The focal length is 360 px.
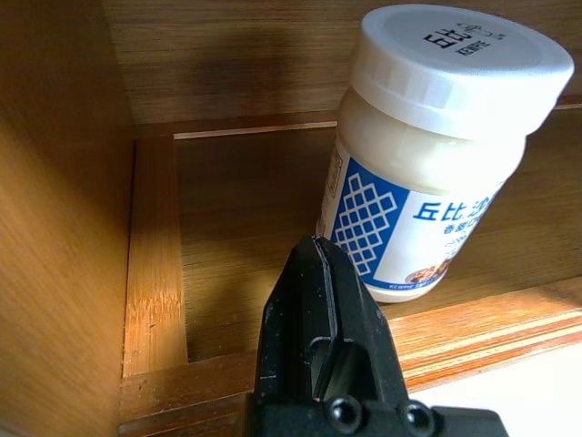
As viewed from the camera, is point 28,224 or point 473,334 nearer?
point 28,224

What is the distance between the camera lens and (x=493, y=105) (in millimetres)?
87

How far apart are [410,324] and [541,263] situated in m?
0.09

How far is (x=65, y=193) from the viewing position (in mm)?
85

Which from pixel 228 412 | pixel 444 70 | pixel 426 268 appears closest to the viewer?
pixel 444 70

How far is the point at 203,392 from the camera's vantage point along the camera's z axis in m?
0.11

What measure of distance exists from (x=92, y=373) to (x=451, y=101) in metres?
0.11

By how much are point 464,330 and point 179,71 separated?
0.20 metres

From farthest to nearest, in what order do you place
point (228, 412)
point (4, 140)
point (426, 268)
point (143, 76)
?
point (143, 76) > point (426, 268) > point (228, 412) > point (4, 140)

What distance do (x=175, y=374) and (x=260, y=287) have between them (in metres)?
0.04

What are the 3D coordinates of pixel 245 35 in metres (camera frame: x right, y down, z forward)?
(-0.026, -0.106, 0.205)

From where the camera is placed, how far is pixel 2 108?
6.3 centimetres

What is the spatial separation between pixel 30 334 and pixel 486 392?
0.15 m

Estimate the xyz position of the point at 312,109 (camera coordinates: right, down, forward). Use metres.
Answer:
(0.015, -0.078, 0.253)

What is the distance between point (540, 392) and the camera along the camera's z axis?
14.1 cm

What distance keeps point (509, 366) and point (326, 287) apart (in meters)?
0.11

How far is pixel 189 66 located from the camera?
0.688 feet

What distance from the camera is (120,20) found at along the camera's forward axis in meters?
0.18

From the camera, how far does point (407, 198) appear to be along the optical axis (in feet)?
0.37

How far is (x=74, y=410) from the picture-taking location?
0.08m

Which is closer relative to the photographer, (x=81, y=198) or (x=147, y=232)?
(x=81, y=198)

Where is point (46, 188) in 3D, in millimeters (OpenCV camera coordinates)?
(-52, -7, 76)

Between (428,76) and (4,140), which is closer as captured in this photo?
(4,140)
